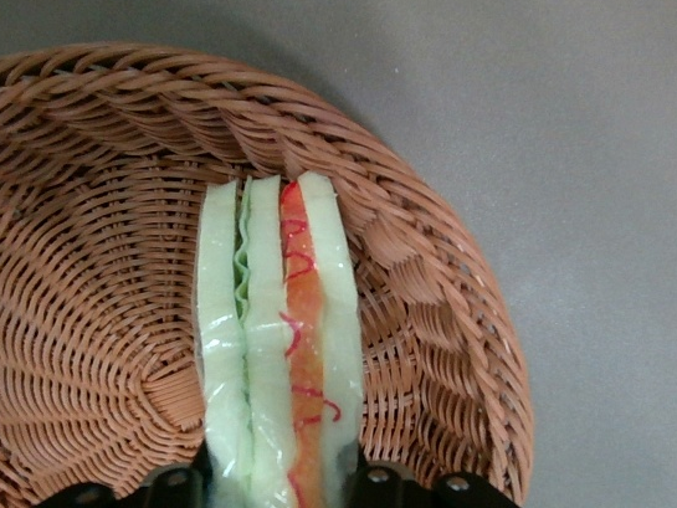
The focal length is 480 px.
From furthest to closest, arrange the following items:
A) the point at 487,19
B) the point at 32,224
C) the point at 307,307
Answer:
the point at 32,224 > the point at 487,19 > the point at 307,307

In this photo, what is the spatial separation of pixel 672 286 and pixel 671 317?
0.049ft

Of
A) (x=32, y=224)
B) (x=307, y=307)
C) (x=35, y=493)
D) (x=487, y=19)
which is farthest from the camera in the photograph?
(x=35, y=493)

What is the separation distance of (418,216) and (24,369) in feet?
0.676

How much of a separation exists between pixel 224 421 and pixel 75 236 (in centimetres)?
13.9

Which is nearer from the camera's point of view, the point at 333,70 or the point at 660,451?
the point at 333,70

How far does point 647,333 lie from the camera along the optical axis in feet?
0.716

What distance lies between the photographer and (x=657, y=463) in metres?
0.233

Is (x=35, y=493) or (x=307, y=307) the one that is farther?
(x=35, y=493)

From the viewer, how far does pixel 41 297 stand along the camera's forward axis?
22.4 cm

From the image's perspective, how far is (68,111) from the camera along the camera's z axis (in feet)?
0.565

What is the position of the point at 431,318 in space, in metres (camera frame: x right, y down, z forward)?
(0.037, 0.026, 0.191)

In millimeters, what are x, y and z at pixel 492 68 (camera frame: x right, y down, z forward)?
(64, -77, 197)

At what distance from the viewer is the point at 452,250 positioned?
0.159m

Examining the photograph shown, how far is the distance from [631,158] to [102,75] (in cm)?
20.6

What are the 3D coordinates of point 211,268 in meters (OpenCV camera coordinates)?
(-0.036, 0.004, 0.136)

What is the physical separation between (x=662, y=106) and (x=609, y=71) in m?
0.027

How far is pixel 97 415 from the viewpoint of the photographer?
23.6cm

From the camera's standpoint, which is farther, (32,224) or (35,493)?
(35,493)

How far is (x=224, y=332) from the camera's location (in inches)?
5.04

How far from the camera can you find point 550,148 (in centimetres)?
20.3

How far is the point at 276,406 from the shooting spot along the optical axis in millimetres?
120

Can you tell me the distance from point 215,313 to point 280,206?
1.47 inches
